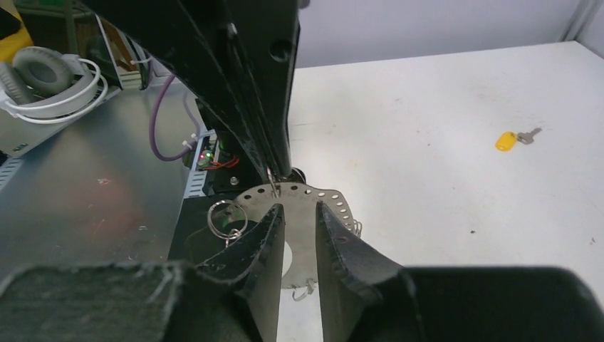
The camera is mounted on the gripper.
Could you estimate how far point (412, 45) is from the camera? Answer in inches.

Roughly 28.8 in

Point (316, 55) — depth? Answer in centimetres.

Roughly 73.9 cm

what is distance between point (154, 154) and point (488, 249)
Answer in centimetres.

Roughly 54.3 cm

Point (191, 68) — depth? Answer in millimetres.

Roughly 96 mm

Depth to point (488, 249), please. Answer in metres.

Roughly 0.380 m

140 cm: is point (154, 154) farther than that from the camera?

No

